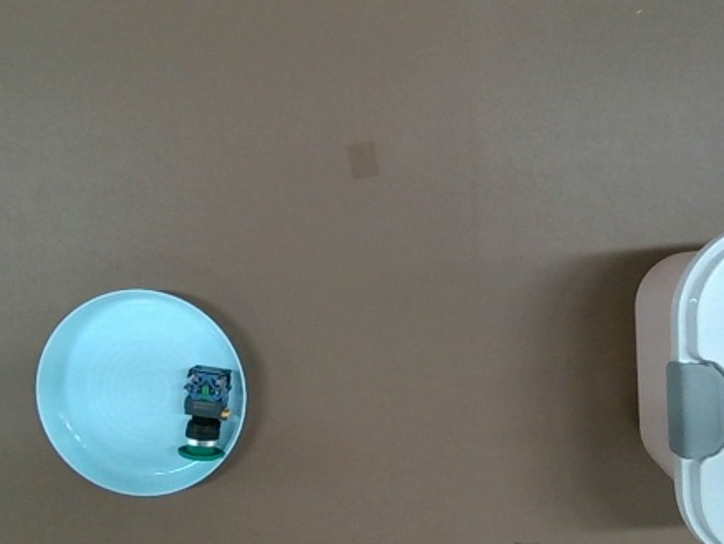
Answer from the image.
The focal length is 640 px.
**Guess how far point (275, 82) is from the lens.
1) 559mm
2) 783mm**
1

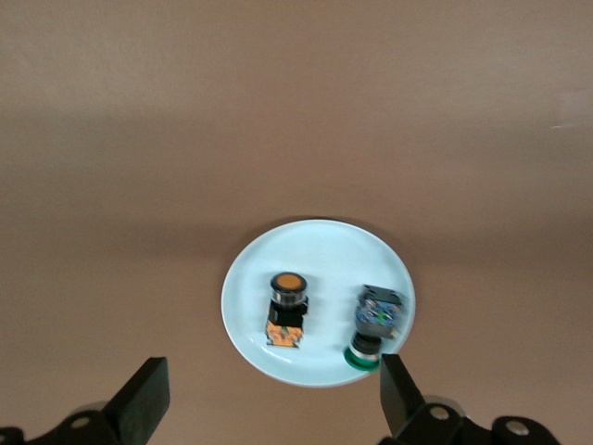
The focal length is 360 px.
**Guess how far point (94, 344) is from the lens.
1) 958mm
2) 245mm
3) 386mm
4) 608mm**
3

